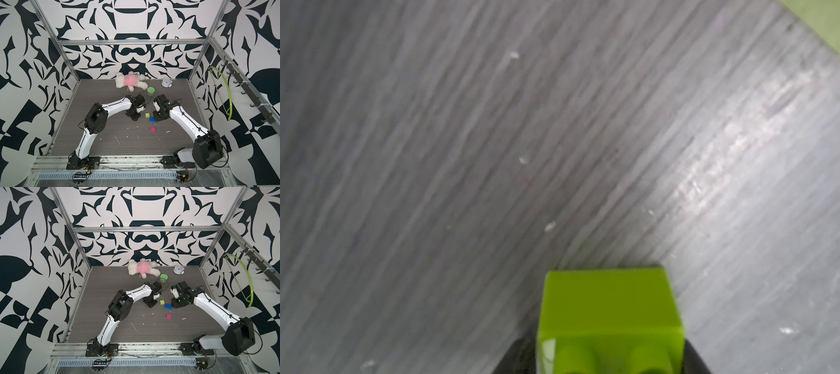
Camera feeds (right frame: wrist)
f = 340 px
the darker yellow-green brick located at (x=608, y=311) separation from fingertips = 1.1 in
